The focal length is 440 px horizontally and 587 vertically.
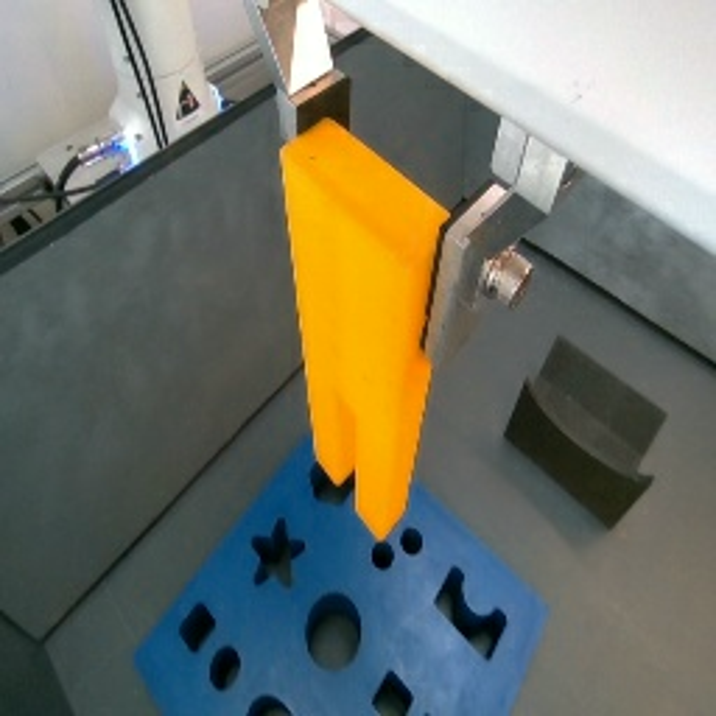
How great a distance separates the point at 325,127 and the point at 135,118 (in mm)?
562

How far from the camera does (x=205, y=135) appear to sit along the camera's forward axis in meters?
0.46

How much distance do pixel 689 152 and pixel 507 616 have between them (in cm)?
33.6

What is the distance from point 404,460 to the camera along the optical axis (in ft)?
0.61

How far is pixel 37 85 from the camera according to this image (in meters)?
0.74

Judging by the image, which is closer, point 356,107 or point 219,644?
point 219,644

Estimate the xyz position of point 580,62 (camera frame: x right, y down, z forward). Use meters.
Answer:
(0.035, -0.034, 0.065)

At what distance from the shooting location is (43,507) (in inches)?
14.70

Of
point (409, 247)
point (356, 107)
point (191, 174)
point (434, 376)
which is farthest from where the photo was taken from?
point (356, 107)

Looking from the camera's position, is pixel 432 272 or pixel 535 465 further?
pixel 535 465

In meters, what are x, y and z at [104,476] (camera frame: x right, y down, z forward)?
(-0.225, 0.080, 0.399)

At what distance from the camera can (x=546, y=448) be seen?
434 millimetres

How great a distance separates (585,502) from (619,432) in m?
0.08

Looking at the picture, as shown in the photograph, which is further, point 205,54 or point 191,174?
point 205,54

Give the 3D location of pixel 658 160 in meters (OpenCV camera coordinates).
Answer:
(0.043, -0.021, 0.061)

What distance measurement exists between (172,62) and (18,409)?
37.1 centimetres

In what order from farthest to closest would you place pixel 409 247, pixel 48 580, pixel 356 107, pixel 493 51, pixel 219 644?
pixel 356 107 → pixel 48 580 → pixel 219 644 → pixel 409 247 → pixel 493 51

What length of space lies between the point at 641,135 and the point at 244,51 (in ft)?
3.45

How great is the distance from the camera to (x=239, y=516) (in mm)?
429

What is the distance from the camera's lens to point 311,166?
0.423 ft

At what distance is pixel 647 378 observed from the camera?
50.5cm

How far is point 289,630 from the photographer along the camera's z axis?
0.33 meters

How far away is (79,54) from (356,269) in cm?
90.3
